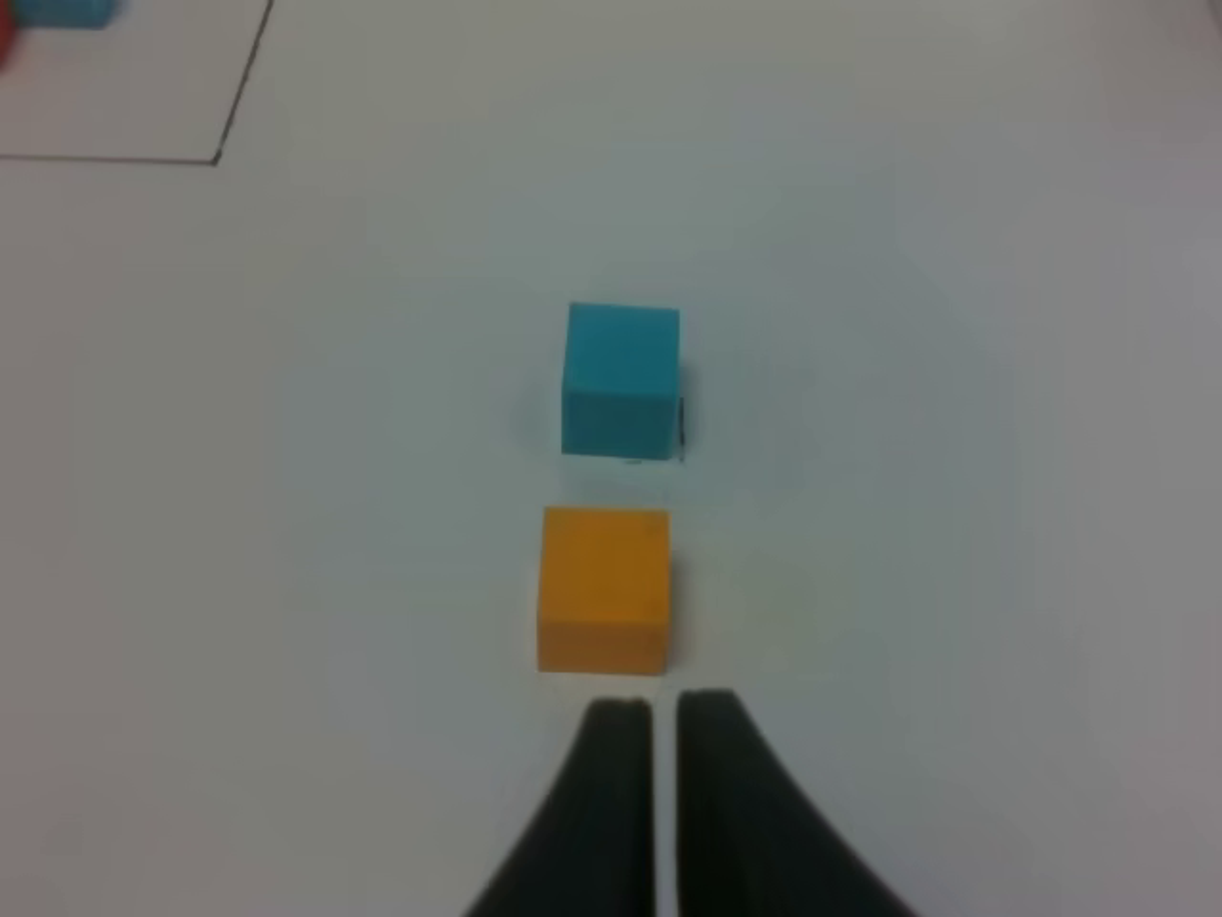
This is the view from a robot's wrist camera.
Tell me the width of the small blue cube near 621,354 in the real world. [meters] 0.041
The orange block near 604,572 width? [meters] 0.040
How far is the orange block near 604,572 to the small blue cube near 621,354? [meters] 0.089
